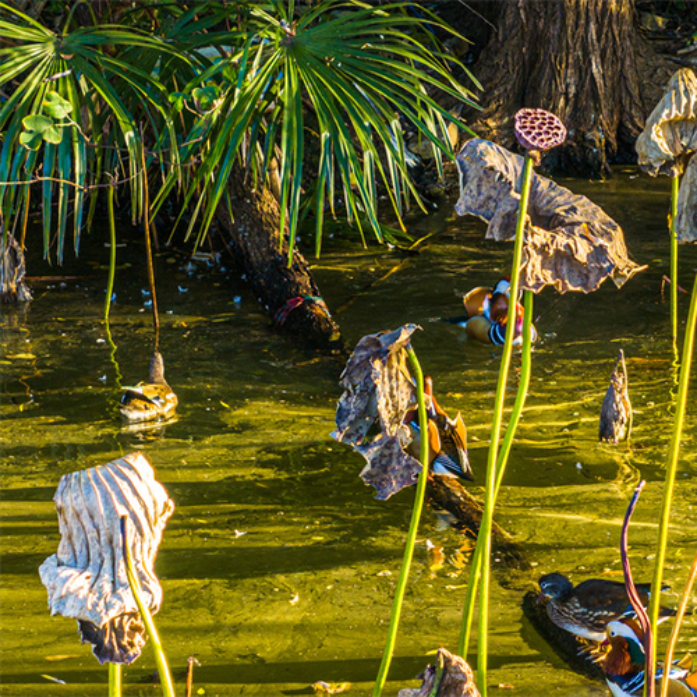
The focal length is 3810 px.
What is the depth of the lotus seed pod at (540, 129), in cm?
529.9
